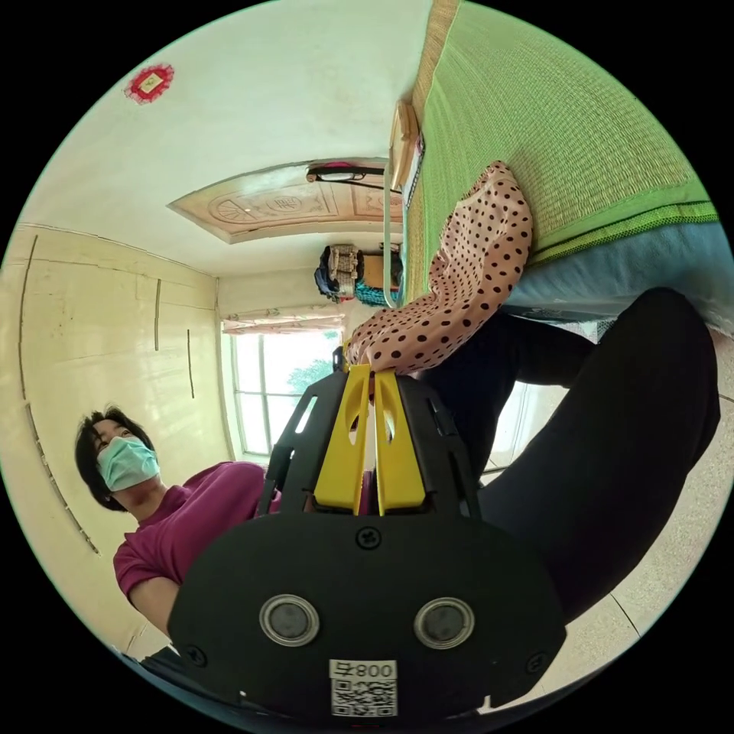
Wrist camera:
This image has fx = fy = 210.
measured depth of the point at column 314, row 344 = 333 cm
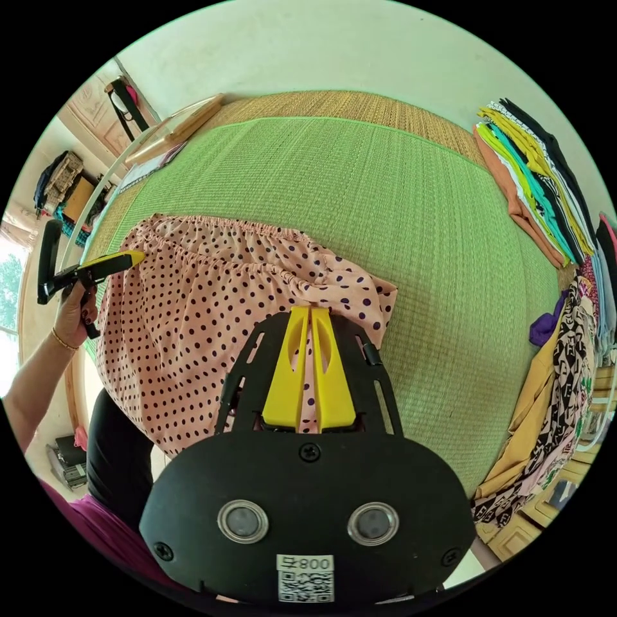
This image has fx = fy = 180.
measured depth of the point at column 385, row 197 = 23 cm
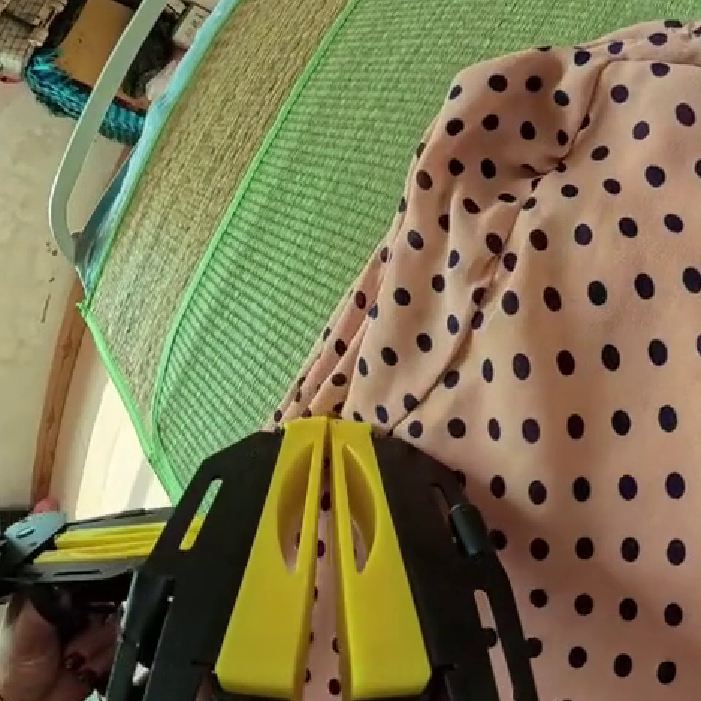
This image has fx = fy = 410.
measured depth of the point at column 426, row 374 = 16 cm
